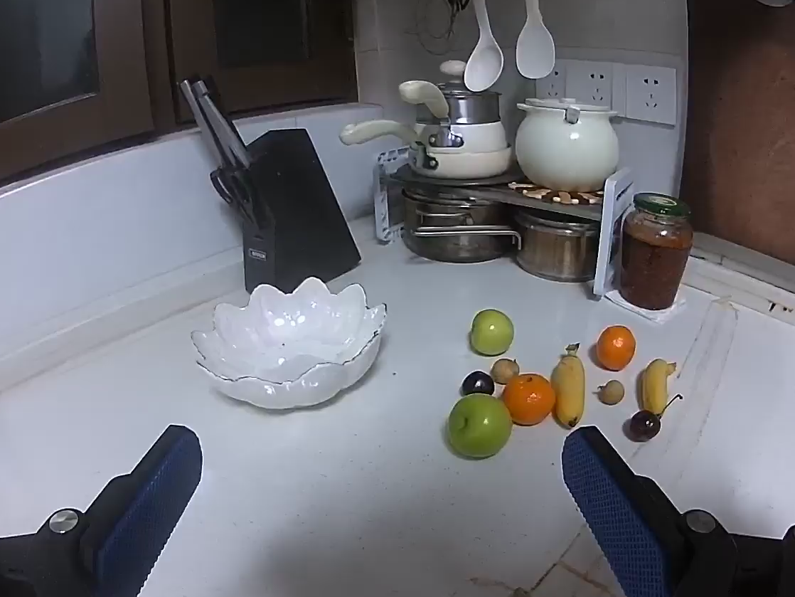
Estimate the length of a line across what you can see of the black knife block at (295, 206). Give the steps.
True span ≈ 14.0 cm
Edge pixels: (242, 229), (333, 191)
Apparent span = sqrt((333 - 242)^2 + (229 - 191)^2) = 99 px
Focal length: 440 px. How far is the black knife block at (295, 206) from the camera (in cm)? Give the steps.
Distance from the camera = focal length * true span / apparent span = 440 * 14.0 / 99 = 62.2 cm
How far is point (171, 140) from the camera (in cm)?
52.8
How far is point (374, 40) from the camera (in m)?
0.697
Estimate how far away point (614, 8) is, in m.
0.494
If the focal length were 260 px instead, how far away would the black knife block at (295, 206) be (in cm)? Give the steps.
Distance from the camera = focal length * true span / apparent span = 260 * 14.0 / 99 = 36.8 cm
